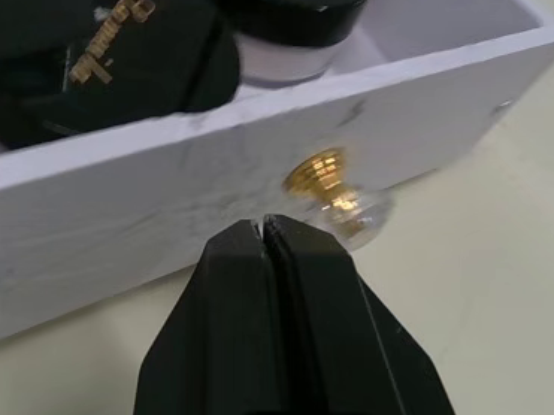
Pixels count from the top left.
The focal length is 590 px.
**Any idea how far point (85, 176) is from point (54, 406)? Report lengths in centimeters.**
5.1 centimeters or so.

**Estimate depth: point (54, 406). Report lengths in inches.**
4.2 inches from the camera.

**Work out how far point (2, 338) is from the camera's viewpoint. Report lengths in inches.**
About 4.3 inches from the camera.

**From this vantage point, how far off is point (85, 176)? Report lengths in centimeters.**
Point (85, 176) sits about 8.2 centimeters away.

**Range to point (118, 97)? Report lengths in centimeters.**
Depth: 10.9 centimeters.

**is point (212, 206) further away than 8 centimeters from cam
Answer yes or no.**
Yes.

